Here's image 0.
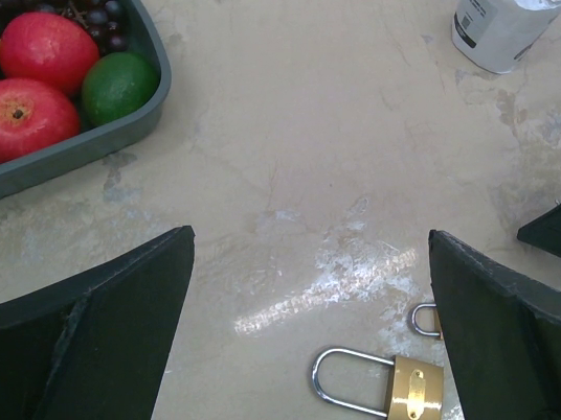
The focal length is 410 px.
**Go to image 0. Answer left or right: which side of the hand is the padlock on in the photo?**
right

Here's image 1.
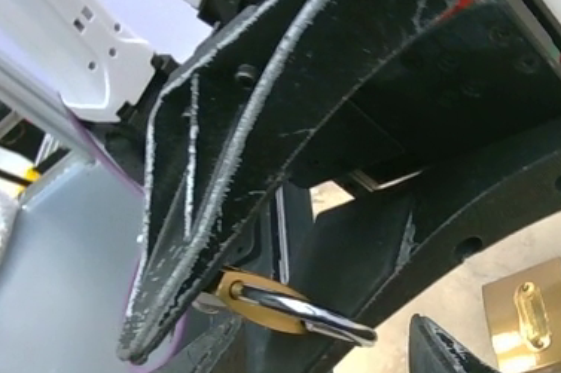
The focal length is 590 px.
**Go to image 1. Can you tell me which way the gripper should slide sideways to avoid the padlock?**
left

